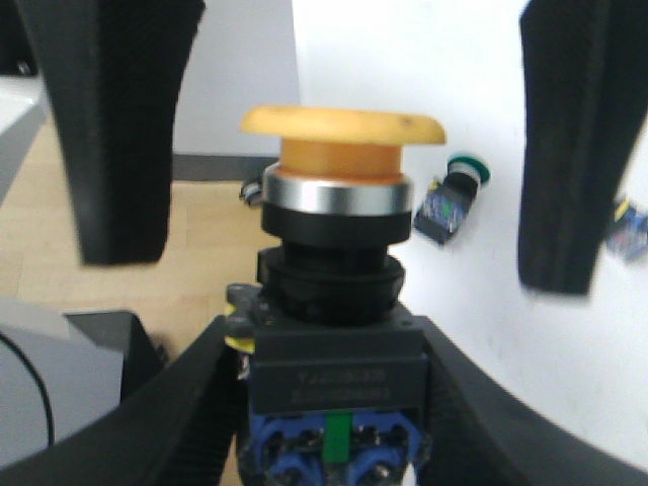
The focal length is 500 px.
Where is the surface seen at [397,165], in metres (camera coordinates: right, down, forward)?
(0.015, -0.013, 0.098)

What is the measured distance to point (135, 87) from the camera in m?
0.084

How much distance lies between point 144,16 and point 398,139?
47 millimetres

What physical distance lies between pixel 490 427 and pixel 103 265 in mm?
74

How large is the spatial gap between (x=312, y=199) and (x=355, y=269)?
0.017m

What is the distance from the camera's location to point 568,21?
0.079m

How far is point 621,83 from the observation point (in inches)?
3.12

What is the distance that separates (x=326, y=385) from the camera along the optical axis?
9.1 cm

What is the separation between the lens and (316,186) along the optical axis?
90mm

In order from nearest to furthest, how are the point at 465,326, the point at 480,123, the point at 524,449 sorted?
the point at 524,449, the point at 465,326, the point at 480,123

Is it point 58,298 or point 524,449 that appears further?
point 58,298

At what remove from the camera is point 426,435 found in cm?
7.8

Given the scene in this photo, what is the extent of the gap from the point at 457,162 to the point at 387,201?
1.186ft

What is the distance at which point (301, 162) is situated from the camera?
9.3cm

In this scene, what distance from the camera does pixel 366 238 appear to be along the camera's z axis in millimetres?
93

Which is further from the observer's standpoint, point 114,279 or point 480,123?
point 114,279

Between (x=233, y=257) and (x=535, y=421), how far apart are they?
114.4 cm

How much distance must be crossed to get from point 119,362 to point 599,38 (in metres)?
0.903

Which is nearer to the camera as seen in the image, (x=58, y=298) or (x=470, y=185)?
(x=470, y=185)

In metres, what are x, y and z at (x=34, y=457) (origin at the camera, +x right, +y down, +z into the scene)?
(-0.035, 0.027, 0.061)

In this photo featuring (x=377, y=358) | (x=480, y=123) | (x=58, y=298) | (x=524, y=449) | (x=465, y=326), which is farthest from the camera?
(x=58, y=298)

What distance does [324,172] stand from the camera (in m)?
0.092

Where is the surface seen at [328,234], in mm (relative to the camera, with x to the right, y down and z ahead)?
(1, 1, 92)
